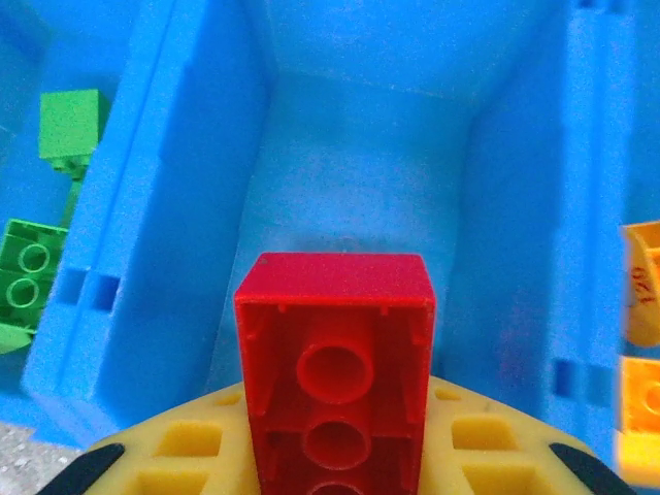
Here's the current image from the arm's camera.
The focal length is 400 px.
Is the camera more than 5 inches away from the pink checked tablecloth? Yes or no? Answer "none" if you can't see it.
none
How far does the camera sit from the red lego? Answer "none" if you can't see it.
2.5 inches.
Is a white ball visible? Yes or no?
No.
